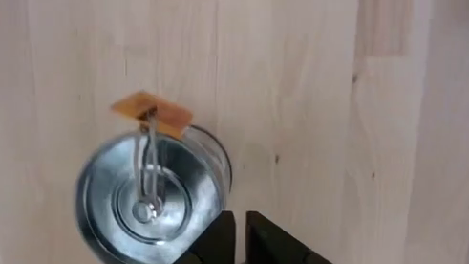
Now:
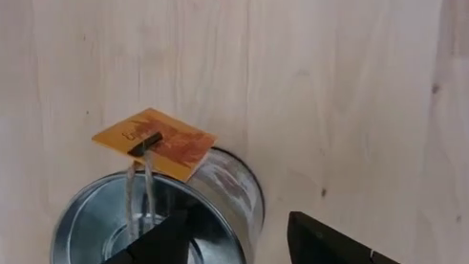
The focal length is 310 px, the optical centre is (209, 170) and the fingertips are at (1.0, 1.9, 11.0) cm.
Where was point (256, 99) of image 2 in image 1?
[223, 85]
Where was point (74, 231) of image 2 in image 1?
[91, 181]
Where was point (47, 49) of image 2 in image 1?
[42, 42]
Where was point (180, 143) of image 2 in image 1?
[169, 113]
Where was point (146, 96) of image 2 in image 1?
[132, 82]
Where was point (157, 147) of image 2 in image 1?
[154, 115]
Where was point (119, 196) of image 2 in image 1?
[129, 151]
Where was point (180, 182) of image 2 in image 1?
[177, 140]
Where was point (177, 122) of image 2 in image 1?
[164, 100]
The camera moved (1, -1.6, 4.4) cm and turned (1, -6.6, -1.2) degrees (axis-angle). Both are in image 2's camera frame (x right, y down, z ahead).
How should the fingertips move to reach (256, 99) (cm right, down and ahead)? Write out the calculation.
Same point in image 1: (223, 85)
Lens distortion: small
Corrected for the turn = (223, 85) rotated by (-1, 6.6, 1.2) degrees = (261, 90)
Disparity in y = 90 − 99 = -9 px, too small to triangulate
Estimated depth ≈ 18.1 cm
Right of the camera = (x − centre x) × depth ÷ focal length = (256 − 209) × 18.1 ÷ 310 = 2.7 cm
Down from the camera = (y − centre y) × depth ÷ focal length = (99 − 170) × 18.1 ÷ 310 = -4.1 cm
From the fingertips = (right, down, depth) − fingertips = (2.7, -4.1, 18.1) − (1.0, 1.9, 11.0) = (1.7, -6.0, 7.1) cm
If I closed now, would that point be between the fingertips? no
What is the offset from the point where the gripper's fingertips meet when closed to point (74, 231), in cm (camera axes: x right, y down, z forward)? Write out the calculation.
Same point in image 1: (91, 181)
Lens distortion: small
Corrected for the turn = (91, 181) rotated by (-1, 6.6, 1.2) degrees = (130, 184)
Disparity in x = 130 − 74 = 56 px
Pixels from centre = 130 − 209 = -79 px
Depth = (focal length × move right − pixels from centre × move ahead) ÷ disparity = (310 × 1 − (-79) × 4.4) ÷ 56 = (310 − (-347.6)) ÷ 56 = 657.6 ÷ 56 = 11.7 cm
Right of the camera = (x − centre x) × depth ÷ focal length = (74 − 209) × 11.7 ÷ 310 = -5.1 cm
Down from the camera = (y − centre y) × depth ÷ focal length = (231 − 170) × 11.7 ÷ 310 = 2.3 cm
From the fingertips = (right, down, depth) − fingertips = (-5.1, 2.3, 11.7) − (1.0, 1.9, 11.0) = (-6.1, 0.4, 0.7) cm
If I closed now, would that point be between the fingertips? no
